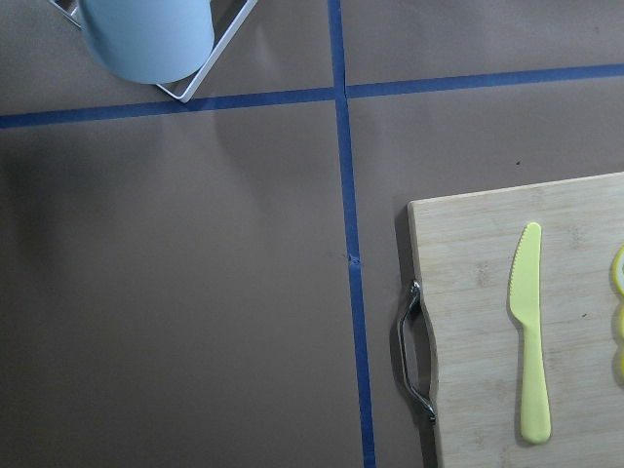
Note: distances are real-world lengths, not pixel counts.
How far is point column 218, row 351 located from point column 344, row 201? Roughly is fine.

~0.16m

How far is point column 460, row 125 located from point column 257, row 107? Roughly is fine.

~0.16m

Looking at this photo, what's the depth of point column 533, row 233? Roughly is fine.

~0.35m

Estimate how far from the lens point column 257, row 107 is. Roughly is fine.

~0.36m

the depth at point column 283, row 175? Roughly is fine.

~0.36m

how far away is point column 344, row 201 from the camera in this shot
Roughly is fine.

~0.37m

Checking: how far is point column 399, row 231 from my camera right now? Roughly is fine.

~0.37m

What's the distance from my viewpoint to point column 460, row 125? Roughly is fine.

~0.36m

